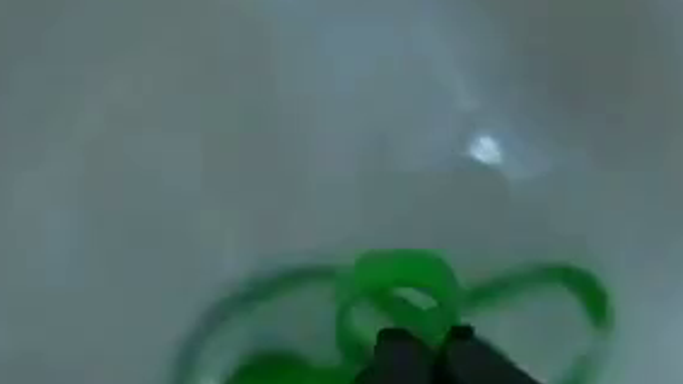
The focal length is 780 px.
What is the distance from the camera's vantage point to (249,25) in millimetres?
143

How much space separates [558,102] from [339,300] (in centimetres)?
5.5

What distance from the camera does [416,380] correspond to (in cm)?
8.6

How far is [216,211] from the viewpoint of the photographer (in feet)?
0.48

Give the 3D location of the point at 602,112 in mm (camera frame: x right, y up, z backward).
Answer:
(49, 15, -146)

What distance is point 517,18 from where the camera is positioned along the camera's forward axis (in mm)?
144

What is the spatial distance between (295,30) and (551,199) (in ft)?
0.19

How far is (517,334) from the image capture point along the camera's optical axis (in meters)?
0.15

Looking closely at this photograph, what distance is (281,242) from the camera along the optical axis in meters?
0.15

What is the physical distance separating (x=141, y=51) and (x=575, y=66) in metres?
0.08

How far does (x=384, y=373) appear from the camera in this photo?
8.9 centimetres

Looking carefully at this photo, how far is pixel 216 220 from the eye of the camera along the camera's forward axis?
146 mm

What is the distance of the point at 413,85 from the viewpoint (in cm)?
14.4

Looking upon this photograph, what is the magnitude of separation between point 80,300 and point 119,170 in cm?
2.6

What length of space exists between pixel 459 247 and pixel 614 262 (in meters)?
0.03

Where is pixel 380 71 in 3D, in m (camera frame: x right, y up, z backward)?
(0.007, 0.022, -0.144)

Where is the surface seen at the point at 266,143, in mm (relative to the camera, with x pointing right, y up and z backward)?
(-14, 9, -145)

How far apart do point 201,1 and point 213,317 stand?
0.06 metres
